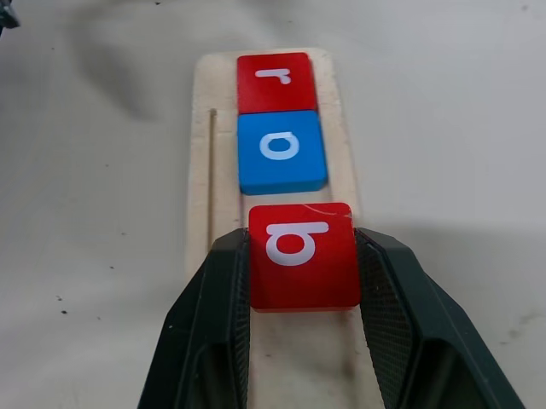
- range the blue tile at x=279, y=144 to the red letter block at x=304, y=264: 5cm.
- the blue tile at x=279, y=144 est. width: 3cm.
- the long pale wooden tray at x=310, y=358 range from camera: 10cm.
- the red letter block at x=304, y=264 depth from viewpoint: 9cm.
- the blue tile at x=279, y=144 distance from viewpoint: 12cm.
